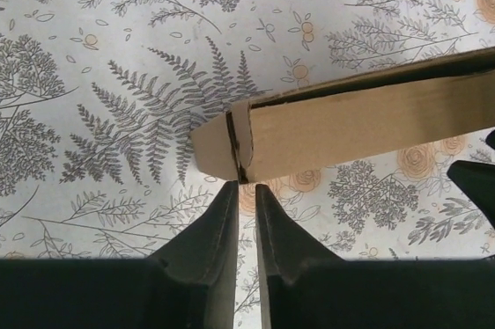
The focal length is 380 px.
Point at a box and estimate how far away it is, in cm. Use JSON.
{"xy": [331, 122], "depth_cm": 16.2}
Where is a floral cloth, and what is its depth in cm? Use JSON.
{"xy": [75, 39], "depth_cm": 25.9}
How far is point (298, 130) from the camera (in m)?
0.157
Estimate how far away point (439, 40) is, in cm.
33.9
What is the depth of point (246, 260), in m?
0.288
